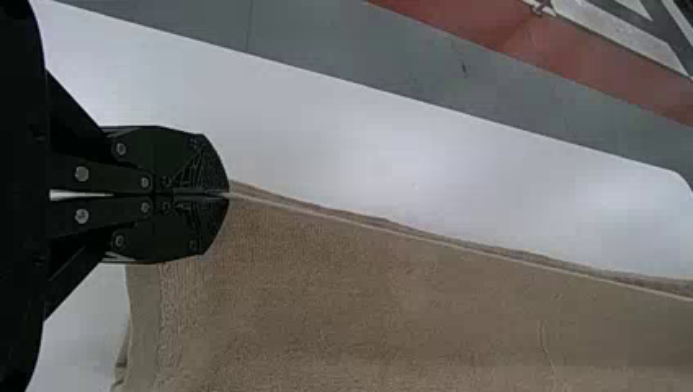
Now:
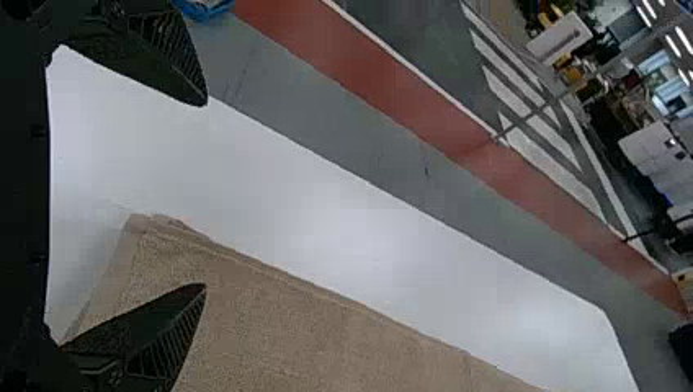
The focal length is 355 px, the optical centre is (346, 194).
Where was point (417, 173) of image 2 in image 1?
[455, 74]
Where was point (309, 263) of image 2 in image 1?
[351, 192]
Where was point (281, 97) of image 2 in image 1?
[295, 29]
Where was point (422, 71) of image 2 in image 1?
out of view
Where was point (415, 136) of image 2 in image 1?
[446, 33]
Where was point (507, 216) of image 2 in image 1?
[564, 96]
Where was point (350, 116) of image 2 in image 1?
[371, 30]
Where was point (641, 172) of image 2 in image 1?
out of view
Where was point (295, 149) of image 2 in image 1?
[311, 82]
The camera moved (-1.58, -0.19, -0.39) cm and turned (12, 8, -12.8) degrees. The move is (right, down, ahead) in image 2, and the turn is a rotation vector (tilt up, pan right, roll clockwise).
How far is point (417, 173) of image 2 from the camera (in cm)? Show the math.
Same point in image 1: (455, 74)
Lens distortion: small
Without the rotation = (455, 74) rotated by (-12, -8, 12.8) degrees = (414, 174)
Parallax in x = 414 - 417 = -3 px, too small to triangulate
Depth by eye ≈ 221.7 cm
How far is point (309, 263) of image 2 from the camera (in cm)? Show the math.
Same point in image 1: (351, 192)
Lens distortion: small
Without the rotation = (351, 192) rotated by (-12, -8, 12.8) degrees = (293, 263)
Parallax in x = 293 - 309 = -16 px
Pixels from centre = 293 - 346 = -53 px
Depth = (focal length · move right - pixels from centre · move ahead) / parallax = (355 · (-1.58) - (-53) · (-0.39)) / (-16) = (-560.9 - 20.67) / (-16) = -581.57 / (-16) = 36.3 cm
